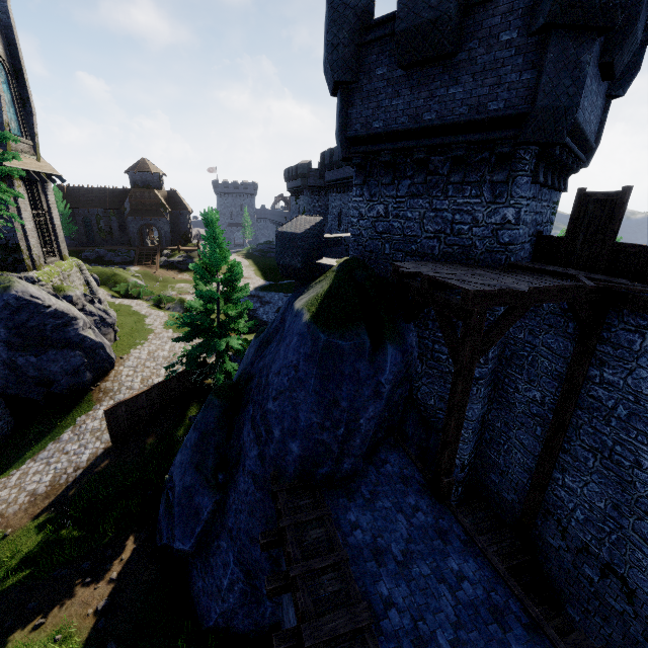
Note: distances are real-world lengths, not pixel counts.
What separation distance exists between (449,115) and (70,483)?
1960 cm

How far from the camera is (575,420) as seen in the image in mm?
7852

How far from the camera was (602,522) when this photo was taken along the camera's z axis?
24.4 ft

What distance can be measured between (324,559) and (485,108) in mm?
9857

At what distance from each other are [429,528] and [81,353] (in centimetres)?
1908

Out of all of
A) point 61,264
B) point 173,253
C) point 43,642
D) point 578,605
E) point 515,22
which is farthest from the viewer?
point 173,253

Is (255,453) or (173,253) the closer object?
(255,453)

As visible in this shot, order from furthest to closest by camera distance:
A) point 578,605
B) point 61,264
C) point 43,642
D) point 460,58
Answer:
point 61,264 → point 43,642 → point 578,605 → point 460,58

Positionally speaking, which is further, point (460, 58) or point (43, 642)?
point (43, 642)

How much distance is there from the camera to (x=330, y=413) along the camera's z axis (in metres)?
7.82

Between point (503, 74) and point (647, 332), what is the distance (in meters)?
5.96

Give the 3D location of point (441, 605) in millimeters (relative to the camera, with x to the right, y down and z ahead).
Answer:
(2039, 4875, 5602)

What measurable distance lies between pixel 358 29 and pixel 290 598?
1392 cm

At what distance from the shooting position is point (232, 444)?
1078 cm

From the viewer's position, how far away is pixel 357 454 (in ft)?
25.8

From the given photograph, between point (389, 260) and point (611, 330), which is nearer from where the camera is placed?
point (611, 330)

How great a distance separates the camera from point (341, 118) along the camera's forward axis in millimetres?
9320

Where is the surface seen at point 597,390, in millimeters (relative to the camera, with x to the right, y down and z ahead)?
(6191, 1499, 7324)

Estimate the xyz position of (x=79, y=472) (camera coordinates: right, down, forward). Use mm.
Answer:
(-11090, 6728, 14695)

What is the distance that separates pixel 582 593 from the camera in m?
8.02

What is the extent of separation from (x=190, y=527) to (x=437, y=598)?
8246mm

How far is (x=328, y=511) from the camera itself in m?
7.17

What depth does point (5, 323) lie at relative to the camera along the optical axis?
48.7ft
